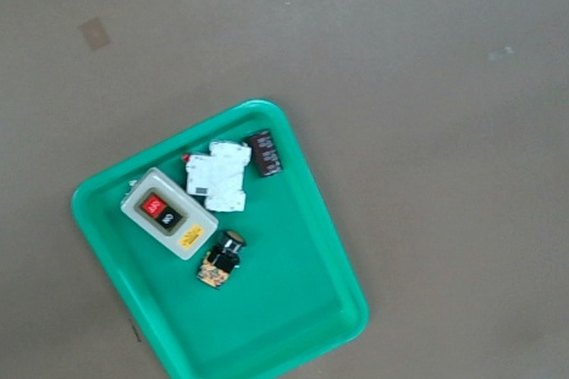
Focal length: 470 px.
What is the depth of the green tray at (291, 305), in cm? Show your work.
Physical size ≈ 32.9 cm
Opposite edges: (166, 140), (282, 371)
Size in pixels = √((282 - 166)² + (371 - 140)²) = 258 px
Depth = focal length · physical size / size in pixels = 470 · 32.9 / 258 = 59.9 cm
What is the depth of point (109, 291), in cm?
59.1
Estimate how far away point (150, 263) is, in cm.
58.3
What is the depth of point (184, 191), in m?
0.532
